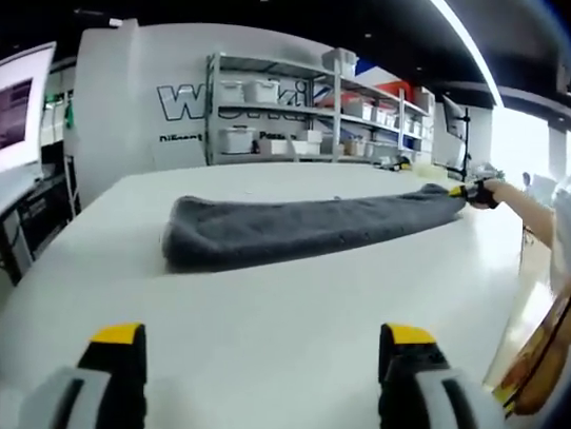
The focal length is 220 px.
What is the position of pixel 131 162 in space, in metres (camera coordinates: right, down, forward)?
(-1.860, -0.657, 2.164)

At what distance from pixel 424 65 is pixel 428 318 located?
558.8 centimetres

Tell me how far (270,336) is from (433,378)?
5.34 inches

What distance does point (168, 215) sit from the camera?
0.40m

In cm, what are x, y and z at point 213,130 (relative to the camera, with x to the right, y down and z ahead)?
(-81.5, -97.7, 232.0)

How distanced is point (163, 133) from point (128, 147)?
492 mm

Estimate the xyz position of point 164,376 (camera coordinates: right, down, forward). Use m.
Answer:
(-0.083, 0.113, 0.106)

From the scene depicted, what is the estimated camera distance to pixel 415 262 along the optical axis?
0.897 ft

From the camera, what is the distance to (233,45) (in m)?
2.46

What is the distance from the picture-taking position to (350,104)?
3273mm

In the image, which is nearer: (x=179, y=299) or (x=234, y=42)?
(x=179, y=299)

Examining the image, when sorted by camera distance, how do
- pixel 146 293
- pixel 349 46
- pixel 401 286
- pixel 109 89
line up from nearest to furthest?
pixel 146 293, pixel 401 286, pixel 109 89, pixel 349 46

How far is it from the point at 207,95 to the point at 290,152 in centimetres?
137.6

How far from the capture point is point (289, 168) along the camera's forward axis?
1072 mm

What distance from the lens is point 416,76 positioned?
388.1 centimetres

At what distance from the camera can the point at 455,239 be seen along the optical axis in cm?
35.4

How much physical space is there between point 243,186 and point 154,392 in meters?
0.60

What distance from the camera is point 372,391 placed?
107mm

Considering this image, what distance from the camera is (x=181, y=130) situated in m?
2.46

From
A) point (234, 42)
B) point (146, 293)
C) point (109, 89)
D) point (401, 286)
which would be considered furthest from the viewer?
point (234, 42)

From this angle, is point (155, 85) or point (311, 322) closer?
point (311, 322)

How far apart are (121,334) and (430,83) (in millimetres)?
6511

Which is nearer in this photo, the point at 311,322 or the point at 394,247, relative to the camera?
the point at 311,322
